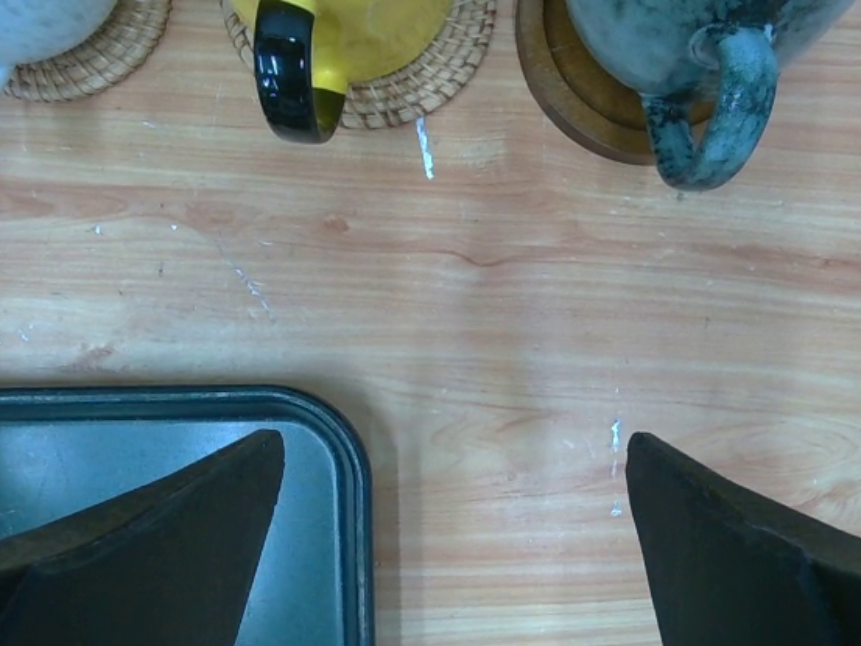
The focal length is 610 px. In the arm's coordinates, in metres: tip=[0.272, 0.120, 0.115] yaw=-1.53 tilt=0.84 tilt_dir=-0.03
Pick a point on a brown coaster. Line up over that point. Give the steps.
Brown coaster: at (80, 73)
Spot straight below the gripper: (444, 410)
Gap right in the image ≈ -0.138 m
Gap up in the image ≈ 0.130 m
Image right, in the arm's axes = (cos(yaw), sin(yaw)) = (cos(-1.53), sin(-1.53)) = (0.041, -0.999)
Image up, in the arm's axes = (-sin(yaw), cos(yaw)) = (0.999, 0.041)
Move = gap right * image right + gap up * image up = -0.138 * (0.041, -0.999) + 0.130 * (0.999, 0.041) = (0.124, 0.143) m
Target = tip + move = (0.272, 0.120) + (0.124, 0.143) = (0.396, 0.263) m
Distance to move = sqrt(0.124^2 + 0.143^2) = 0.189 m
Already lined up (within 0.02 m)? 0.189 >= 0.02, so no
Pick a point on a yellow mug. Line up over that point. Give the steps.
Yellow mug: at (301, 105)
Spot straight below the gripper: (444, 410)
Gap right in the image ≈ -0.040 m
Gap up in the image ≈ 0.092 m
Image right, in the arm's axes = (cos(yaw), sin(yaw)) = (cos(-1.53), sin(-1.53)) = (0.041, -0.999)
Image up, in the arm's axes = (-sin(yaw), cos(yaw)) = (0.999, 0.041)
Move = gap right * image right + gap up * image up = -0.040 * (0.041, -0.999) + 0.092 * (0.999, 0.041) = (0.090, 0.044) m
Target = tip + move = (0.272, 0.120) + (0.090, 0.044) = (0.362, 0.164) m
Distance to move = sqrt(0.090^2 + 0.044^2) = 0.100 m
Already lined up (within 0.02 m)? 0.100 >= 0.02, so no
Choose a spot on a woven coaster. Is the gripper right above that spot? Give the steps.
Woven coaster: at (391, 100)
Spot straight below the gripper: (444, 410)
Gap right in the image ≈ -0.020 m
Gap up in the image ≈ 0.123 m
Image right, in the arm's axes = (cos(yaw), sin(yaw)) = (cos(-1.53), sin(-1.53)) = (0.041, -0.999)
Image up, in the arm's axes = (-sin(yaw), cos(yaw)) = (0.999, 0.041)
Move = gap right * image right + gap up * image up = -0.020 * (0.041, -0.999) + 0.123 * (0.999, 0.041) = (0.122, 0.025) m
Target = tip + move = (0.272, 0.120) + (0.122, 0.025) = (0.394, 0.145) m
Distance to move = sqrt(0.122^2 + 0.025^2) = 0.125 m
Lined up (within 0.02 m)? 0.125 >= 0.02, so no
